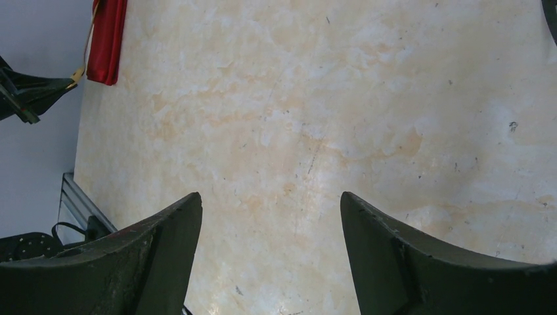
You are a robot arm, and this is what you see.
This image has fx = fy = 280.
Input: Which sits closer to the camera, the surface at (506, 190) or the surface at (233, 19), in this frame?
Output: The surface at (506, 190).
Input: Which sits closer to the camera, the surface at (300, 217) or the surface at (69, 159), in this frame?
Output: The surface at (300, 217).
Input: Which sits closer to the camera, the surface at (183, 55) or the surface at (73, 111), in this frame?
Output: The surface at (183, 55).
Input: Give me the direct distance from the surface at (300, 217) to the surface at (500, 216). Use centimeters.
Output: 14.5 centimeters.
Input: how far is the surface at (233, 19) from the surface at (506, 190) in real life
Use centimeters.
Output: 29.4 centimeters.
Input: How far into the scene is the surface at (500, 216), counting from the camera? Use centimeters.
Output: 16.7 centimeters.
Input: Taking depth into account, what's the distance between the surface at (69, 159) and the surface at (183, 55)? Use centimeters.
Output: 51.3 centimeters.
